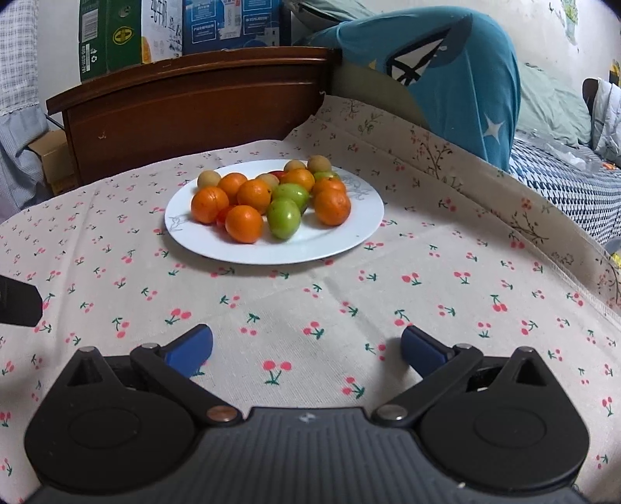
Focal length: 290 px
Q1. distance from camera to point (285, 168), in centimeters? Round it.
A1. Roughly 31 centimeters.

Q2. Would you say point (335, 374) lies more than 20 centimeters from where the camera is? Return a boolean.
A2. False

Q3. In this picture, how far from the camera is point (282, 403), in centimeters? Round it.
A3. The camera is 13 centimeters from point (282, 403).

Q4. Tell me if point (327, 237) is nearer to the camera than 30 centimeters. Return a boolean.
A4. True

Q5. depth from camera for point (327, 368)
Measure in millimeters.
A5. Maybe 141 millimeters.

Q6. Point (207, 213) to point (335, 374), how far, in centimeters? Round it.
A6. Approximately 17 centimeters.

